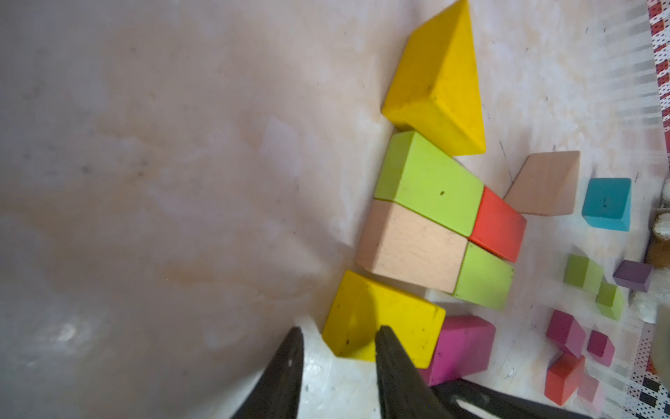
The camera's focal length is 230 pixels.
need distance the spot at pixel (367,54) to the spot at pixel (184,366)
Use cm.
13.1 centimeters
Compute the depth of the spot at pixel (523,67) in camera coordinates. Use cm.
16.7 centimeters
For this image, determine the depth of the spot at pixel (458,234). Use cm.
12.4 centimeters
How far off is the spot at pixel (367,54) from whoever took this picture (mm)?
102 millimeters
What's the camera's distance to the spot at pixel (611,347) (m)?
0.323 meters
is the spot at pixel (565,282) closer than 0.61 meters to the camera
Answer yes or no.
Yes
